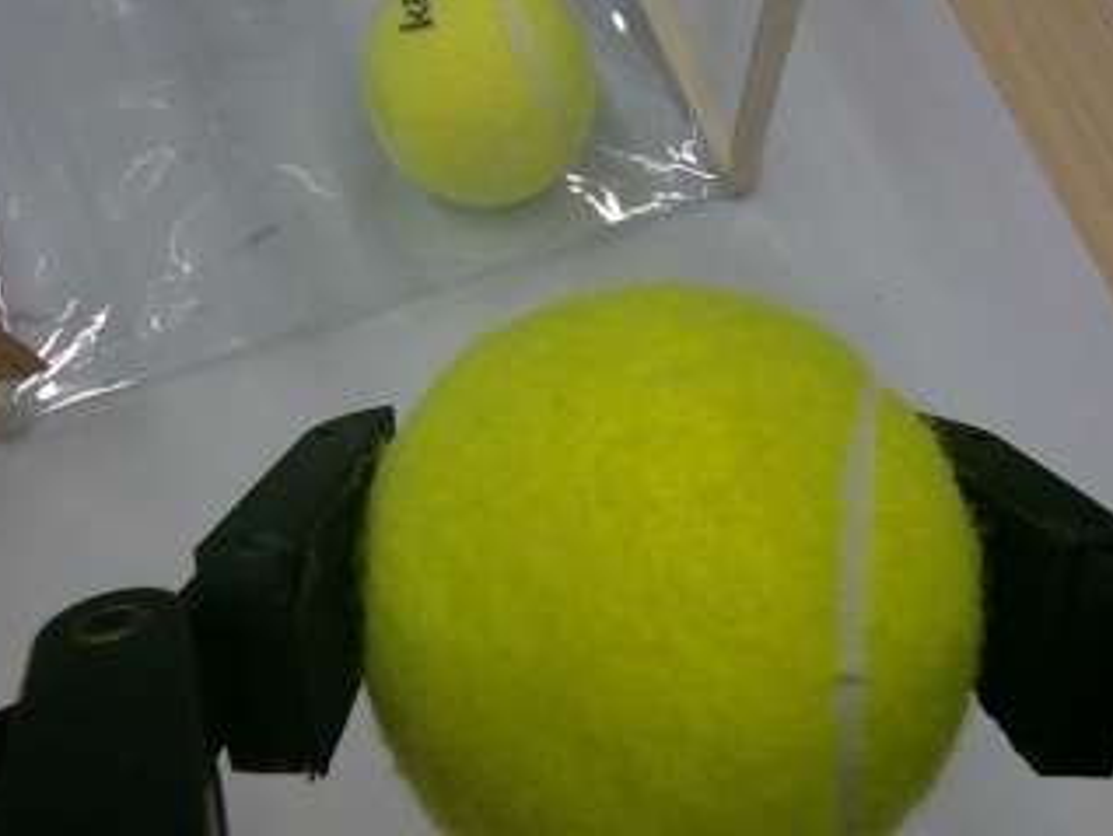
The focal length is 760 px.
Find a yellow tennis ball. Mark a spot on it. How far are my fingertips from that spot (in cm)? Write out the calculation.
Where the fingertips would meet: pixel (639, 459), depth: about 11.2 cm
Yellow tennis ball: pixel (481, 92), depth: about 19.6 cm
Forward = object depth - fingertip depth = 19.6 - 11.2 = 8.4 cm
Right of the fingertips: about -3.4 cm
Down from the fingertips: about -9.0 cm
Distance = sqrt(forward^2 + right^2 + down^2) = sqrt(8.4^2 + (-3.4)^2 + (-9.0)^2) = 12.8 cm
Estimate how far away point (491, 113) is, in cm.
19.8
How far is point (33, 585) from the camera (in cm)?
21.0
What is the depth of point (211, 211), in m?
0.24
